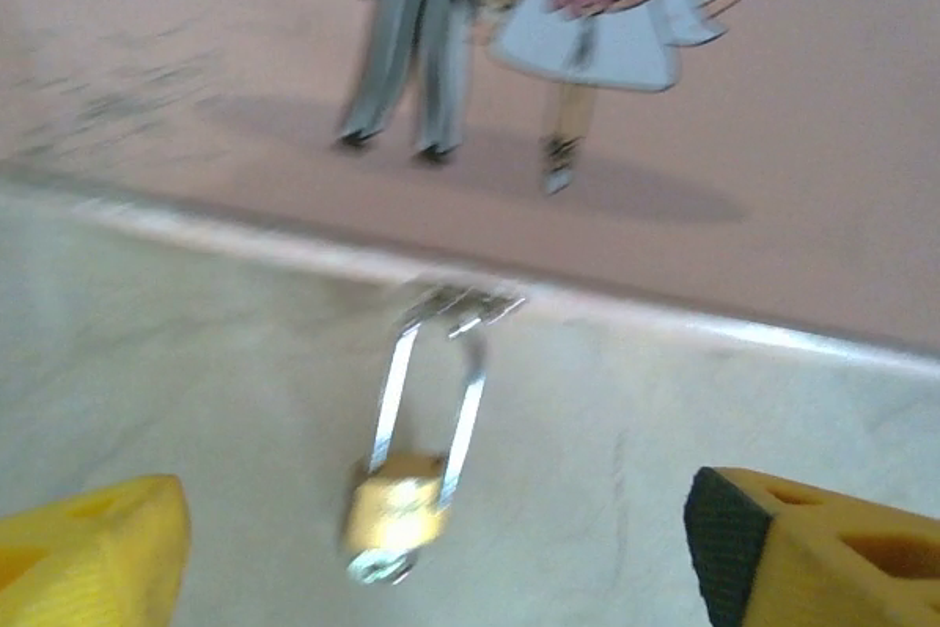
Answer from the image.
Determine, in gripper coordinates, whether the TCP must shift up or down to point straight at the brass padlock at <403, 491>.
Down.
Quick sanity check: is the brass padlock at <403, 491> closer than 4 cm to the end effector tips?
Nope.
